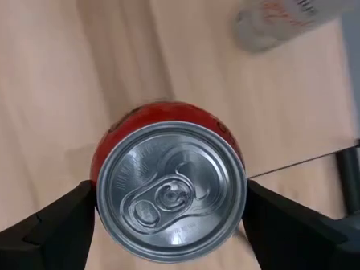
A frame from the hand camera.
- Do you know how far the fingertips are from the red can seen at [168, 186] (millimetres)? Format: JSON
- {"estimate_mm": 14}
